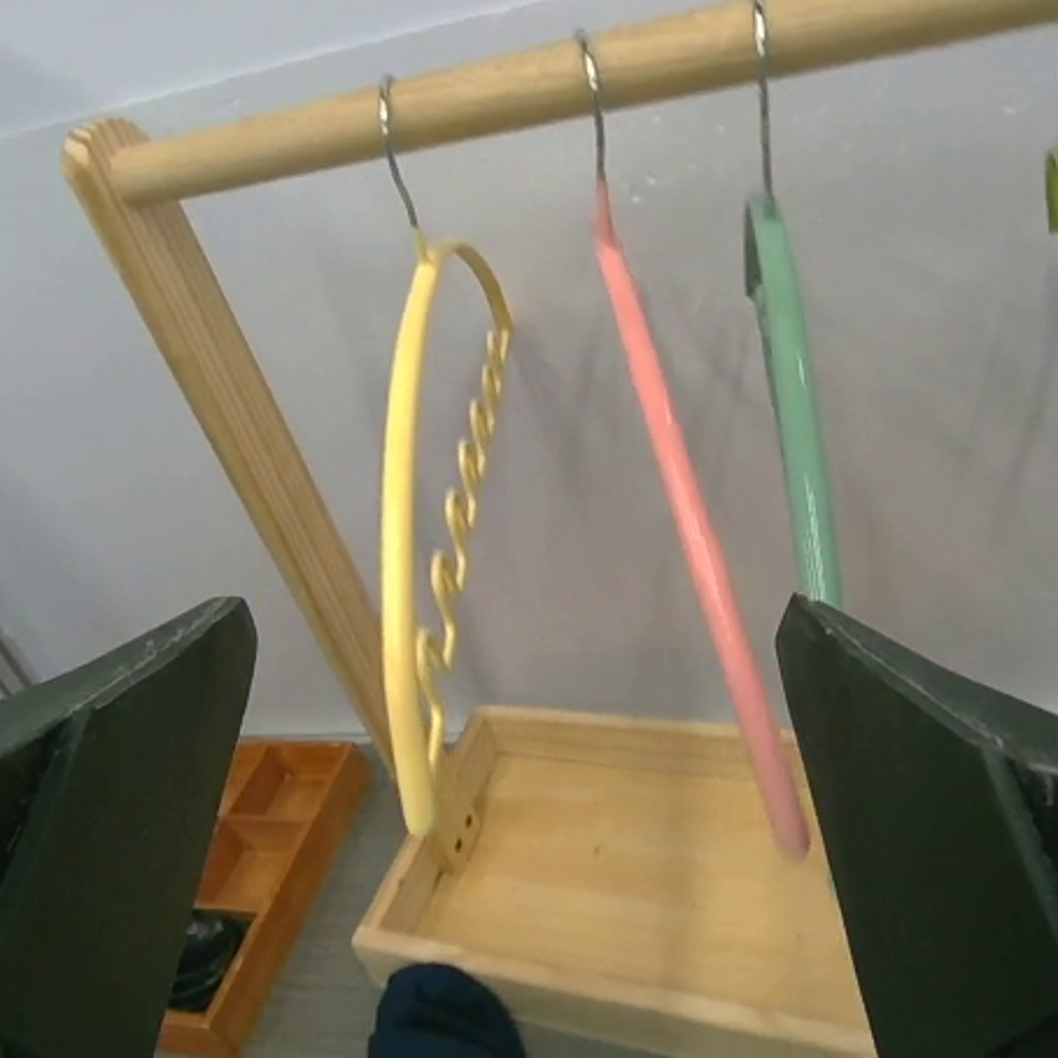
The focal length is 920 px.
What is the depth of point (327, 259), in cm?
65.5
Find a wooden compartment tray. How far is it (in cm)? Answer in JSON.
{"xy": [628, 905], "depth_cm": 66.5}
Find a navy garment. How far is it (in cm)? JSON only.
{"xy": [436, 1012], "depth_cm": 58.1}
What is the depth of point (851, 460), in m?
0.65
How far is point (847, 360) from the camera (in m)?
0.61
